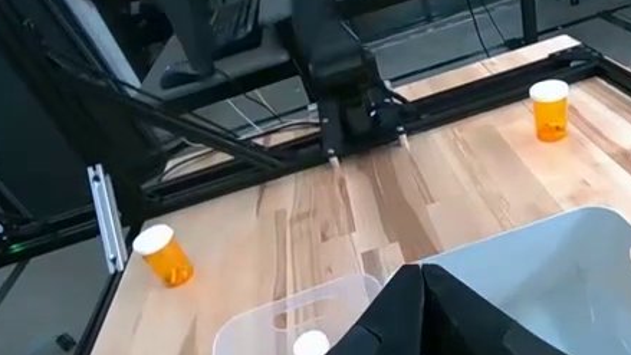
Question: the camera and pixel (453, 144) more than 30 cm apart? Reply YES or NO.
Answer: YES

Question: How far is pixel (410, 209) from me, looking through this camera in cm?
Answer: Approximately 55.2 cm

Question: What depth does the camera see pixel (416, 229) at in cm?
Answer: Approximately 51.8 cm

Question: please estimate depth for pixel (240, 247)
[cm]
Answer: Approximately 60.3 cm

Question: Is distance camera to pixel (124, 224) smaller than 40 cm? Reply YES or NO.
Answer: NO

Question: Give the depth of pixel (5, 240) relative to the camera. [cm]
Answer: Approximately 78.3 cm

